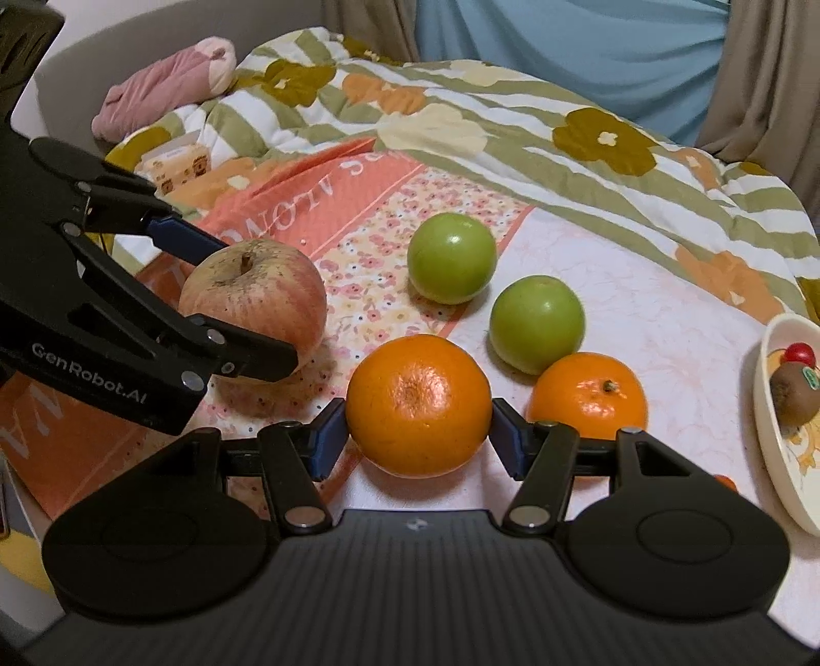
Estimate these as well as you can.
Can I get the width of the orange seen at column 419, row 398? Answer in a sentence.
I'd estimate 50 mm.

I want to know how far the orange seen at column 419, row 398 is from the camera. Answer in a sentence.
It's about 120 mm away.

